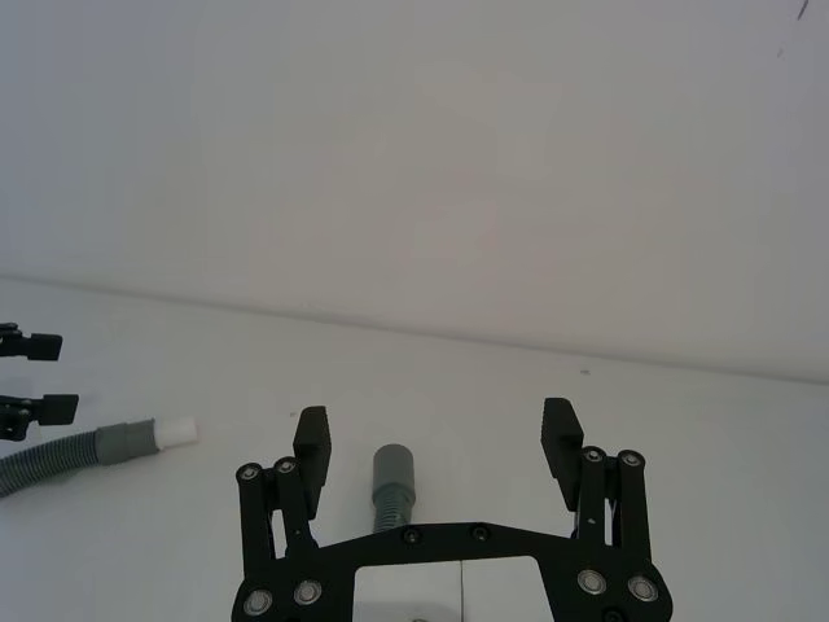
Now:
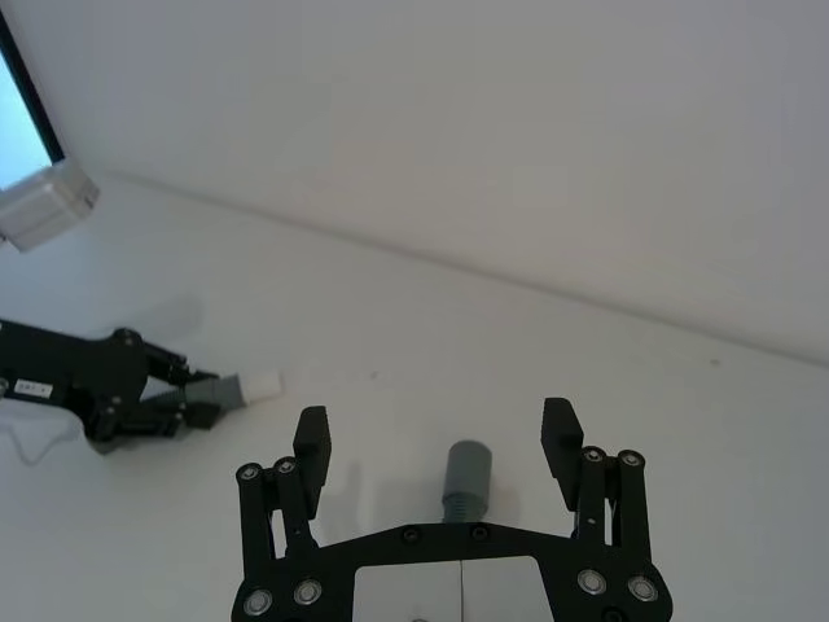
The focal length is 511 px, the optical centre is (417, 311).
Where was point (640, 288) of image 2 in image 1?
[520, 324]
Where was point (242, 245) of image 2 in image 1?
[140, 319]
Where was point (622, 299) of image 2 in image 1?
[506, 337]
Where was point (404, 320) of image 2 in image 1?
[314, 368]
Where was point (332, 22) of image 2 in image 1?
[233, 109]
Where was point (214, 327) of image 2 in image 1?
[115, 390]
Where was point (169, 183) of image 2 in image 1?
[53, 270]
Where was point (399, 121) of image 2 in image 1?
[297, 192]
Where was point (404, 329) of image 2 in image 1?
[315, 375]
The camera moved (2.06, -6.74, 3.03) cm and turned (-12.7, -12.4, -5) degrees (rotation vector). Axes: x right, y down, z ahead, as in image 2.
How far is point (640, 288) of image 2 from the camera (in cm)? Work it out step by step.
In image 1: (520, 324)
Lens distortion: small
With the camera's turn undone = (520, 324) rotated by (12.7, 12.4, 5) degrees = (649, 221)
Parallax in y = 221 - 288 = -67 px
Pixels from centre = 221 - 311 = -90 px
Depth = (focal length * move down - pixels from centre * move ahead) / parallax = (511 * (-6.74) - (-90) * 3.03) / (-67) = (-3444.14 - (-272.7)) / (-67) = -3171.44 / (-67) = 47.3 cm
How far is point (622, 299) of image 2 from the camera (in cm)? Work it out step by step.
In image 1: (506, 337)
Lens distortion: small
With the camera's turn undone = (506, 337) rotated by (12.7, 12.4, 5) degrees = (631, 234)
Parallax in y = 234 - 299 = -65 px
Pixels from centre = 234 - 311 = -77 px
Depth = (focal length * move down - pixels from centre * move ahead) / parallax = (511 * (-6.74) - (-77) * 3.03) / (-65) = (-3444.14 - (-233.31)) / (-65) = -3210.83 / (-65) = 49.4 cm
